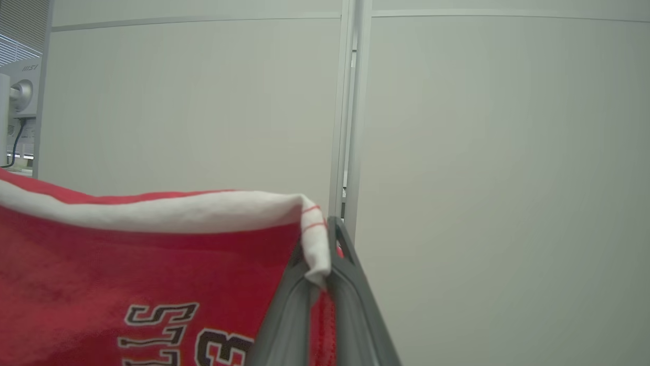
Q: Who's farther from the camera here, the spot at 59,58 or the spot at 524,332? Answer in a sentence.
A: Looking at the spot at 59,58 and the spot at 524,332, the one further back is the spot at 59,58.
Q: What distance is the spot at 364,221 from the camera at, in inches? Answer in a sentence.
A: From the viewpoint of this photo, the spot at 364,221 is 27.4 inches away.
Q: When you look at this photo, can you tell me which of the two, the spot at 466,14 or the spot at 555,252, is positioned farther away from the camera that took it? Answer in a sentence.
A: Between the spot at 466,14 and the spot at 555,252, the object deeper in the scene is the spot at 466,14.
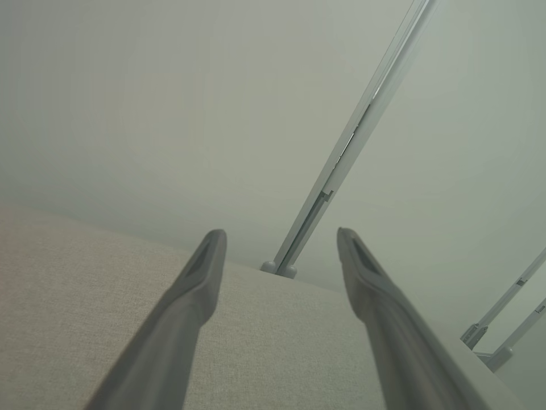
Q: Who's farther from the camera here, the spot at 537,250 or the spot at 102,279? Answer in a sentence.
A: Looking at the spot at 537,250 and the spot at 102,279, the one further back is the spot at 537,250.
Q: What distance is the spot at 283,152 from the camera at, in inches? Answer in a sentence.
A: From the viewpoint of this photo, the spot at 283,152 is 27.7 inches away.
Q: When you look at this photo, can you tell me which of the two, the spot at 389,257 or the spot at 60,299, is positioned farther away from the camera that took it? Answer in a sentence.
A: Between the spot at 389,257 and the spot at 60,299, the object deeper in the scene is the spot at 389,257.
